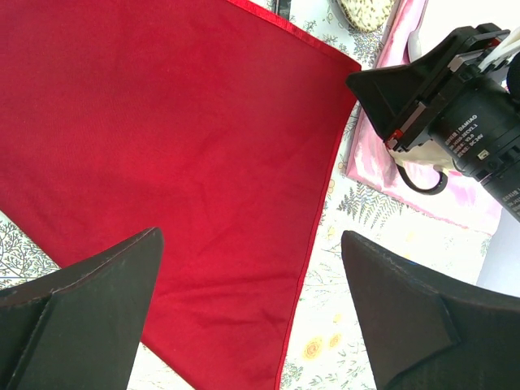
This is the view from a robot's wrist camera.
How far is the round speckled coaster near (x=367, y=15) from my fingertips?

0.302 metres

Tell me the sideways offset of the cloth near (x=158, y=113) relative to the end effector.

0.072 metres left

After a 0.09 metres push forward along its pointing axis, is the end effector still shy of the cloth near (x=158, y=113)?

yes

